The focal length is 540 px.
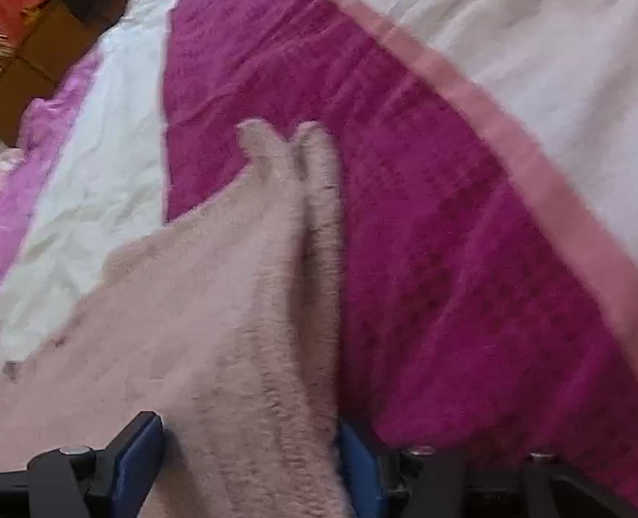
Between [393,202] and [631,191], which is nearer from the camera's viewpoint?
[631,191]

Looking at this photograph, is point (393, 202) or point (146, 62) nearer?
point (393, 202)

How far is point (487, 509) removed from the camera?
82 mm

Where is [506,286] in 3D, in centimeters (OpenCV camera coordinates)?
(4.5, 0.6, 12.6)

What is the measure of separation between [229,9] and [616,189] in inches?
20.58

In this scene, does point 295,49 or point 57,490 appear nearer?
point 57,490

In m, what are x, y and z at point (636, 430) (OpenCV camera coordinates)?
(0.059, 0.029, 0.085)

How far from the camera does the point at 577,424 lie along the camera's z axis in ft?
0.307

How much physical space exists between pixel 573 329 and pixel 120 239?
1.152 ft

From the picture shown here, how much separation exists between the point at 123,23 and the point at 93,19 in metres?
1.051

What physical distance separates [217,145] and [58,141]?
2.330 feet

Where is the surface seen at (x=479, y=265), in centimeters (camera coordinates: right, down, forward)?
(4.1, 0.1, 13.6)

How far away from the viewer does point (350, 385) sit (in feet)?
0.477

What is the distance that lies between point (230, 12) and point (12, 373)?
1.366ft

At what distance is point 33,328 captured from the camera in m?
0.434

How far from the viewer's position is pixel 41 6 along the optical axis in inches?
80.24

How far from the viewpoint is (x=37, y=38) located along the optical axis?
81.66 inches

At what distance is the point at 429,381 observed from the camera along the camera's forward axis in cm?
12.9

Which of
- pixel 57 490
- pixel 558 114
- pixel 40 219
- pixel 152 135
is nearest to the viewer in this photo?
pixel 57 490

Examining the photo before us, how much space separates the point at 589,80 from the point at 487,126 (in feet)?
0.132

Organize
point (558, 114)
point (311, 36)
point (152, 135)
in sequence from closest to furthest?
1. point (558, 114)
2. point (311, 36)
3. point (152, 135)

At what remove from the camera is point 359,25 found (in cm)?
30.0

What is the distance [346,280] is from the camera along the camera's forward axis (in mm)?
181
